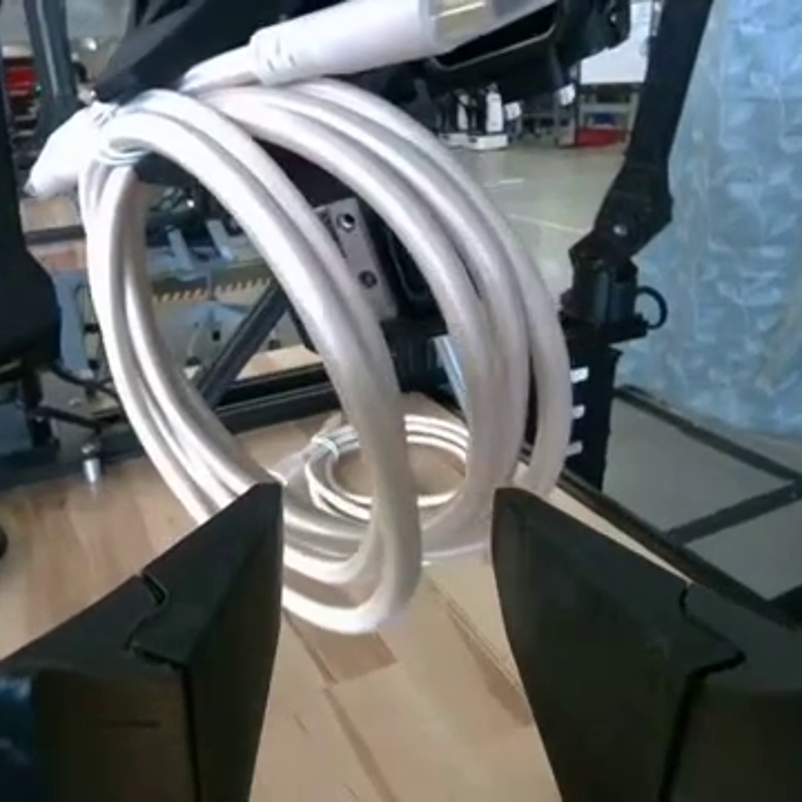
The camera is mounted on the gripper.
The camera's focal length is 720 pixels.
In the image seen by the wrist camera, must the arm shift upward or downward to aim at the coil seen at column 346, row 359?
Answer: That's a move up.
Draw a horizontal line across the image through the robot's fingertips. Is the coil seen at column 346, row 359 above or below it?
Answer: The coil seen at column 346, row 359 appears above the robot's fingertips in the image.
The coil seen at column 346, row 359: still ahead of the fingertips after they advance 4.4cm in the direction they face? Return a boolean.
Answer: false
